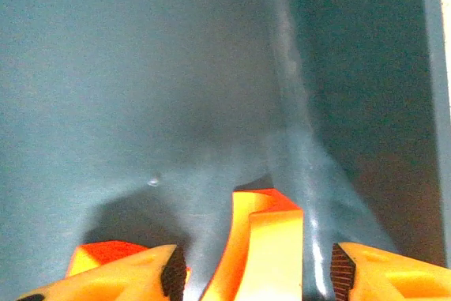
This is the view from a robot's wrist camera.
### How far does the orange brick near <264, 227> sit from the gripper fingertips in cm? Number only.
1.3

